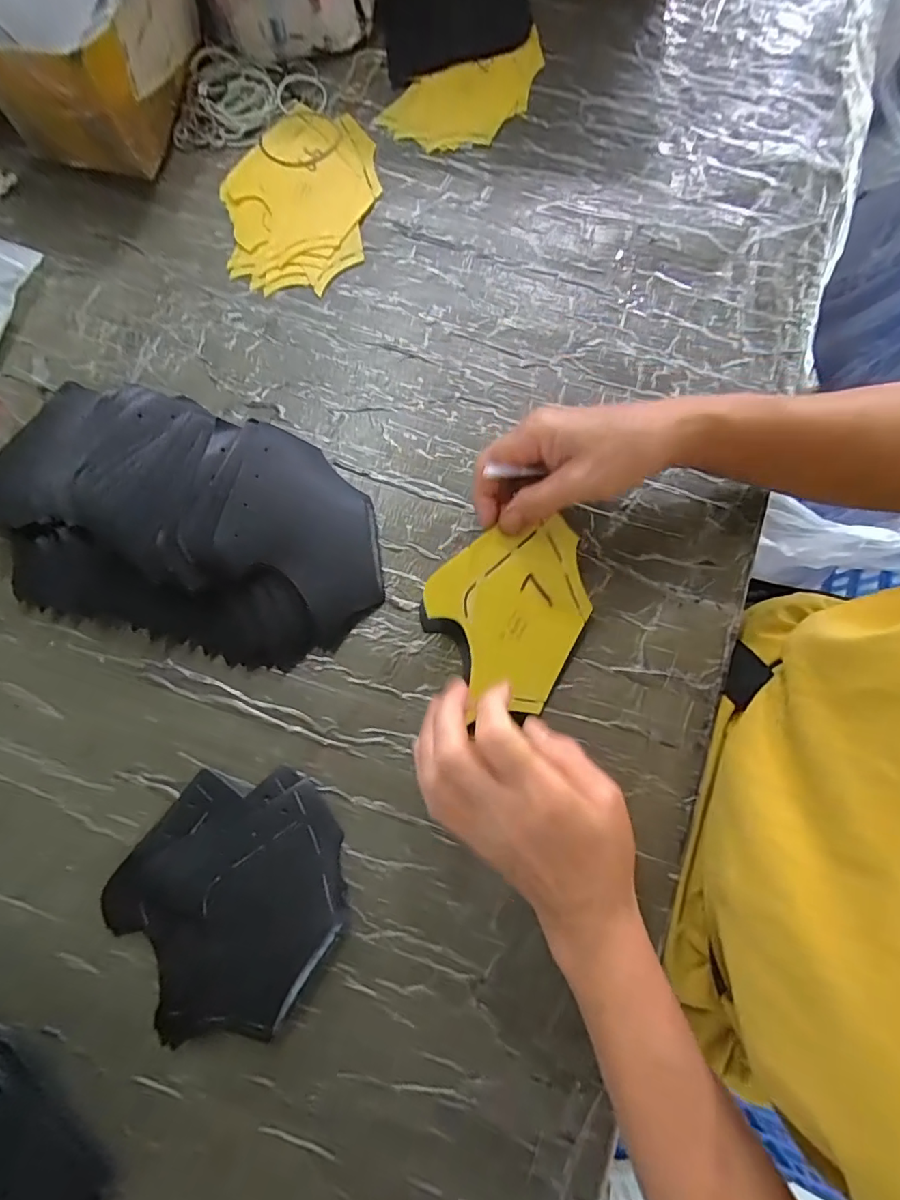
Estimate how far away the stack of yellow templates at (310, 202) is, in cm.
42.3
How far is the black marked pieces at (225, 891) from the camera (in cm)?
32.6
